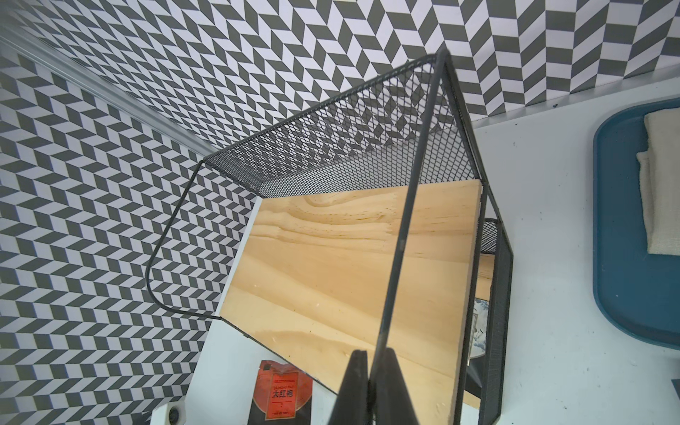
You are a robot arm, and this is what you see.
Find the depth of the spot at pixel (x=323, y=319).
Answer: around 7.4 in
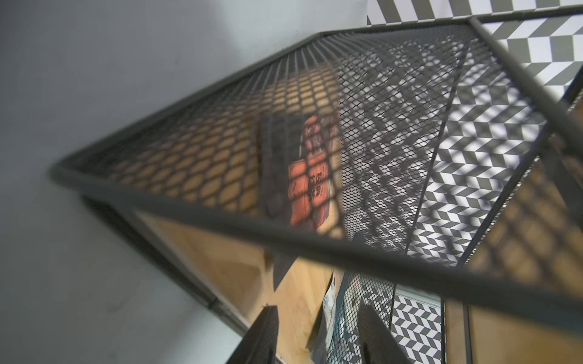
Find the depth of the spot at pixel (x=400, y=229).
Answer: around 2.9 in
